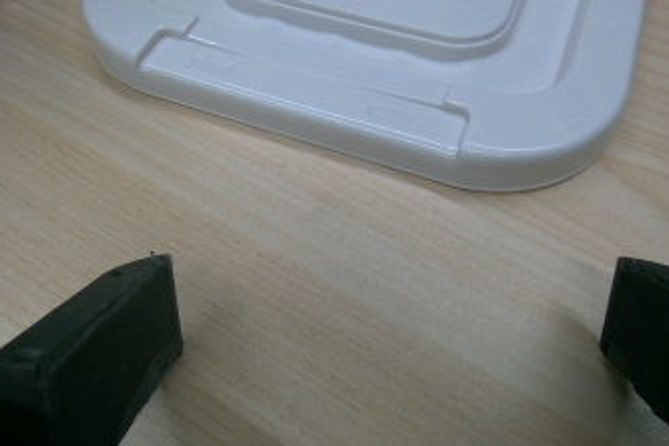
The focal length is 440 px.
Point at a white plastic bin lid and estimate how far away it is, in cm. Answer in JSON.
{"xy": [465, 91], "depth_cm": 11.4}
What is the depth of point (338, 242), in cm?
10.8
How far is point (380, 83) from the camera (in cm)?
12.1
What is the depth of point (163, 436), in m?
0.09
